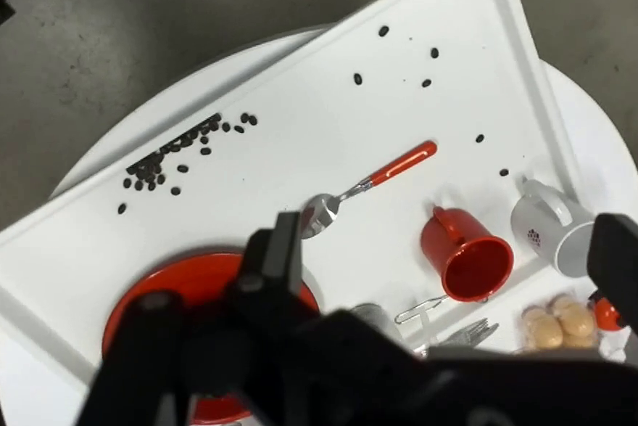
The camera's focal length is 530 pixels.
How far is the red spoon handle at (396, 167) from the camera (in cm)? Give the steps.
Real size: about 8.7 cm
Edge pixels: (371, 182), (435, 144)
Size in the image = sqrt((435 - 371)^2 + (182 - 144)^2) = 74 px
Distance from the camera = focal length * real size / size in the image = 530 * 8.7 / 74 = 62.3 cm
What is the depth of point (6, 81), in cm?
125.0
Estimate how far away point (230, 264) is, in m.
0.600
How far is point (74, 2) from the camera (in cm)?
121.9
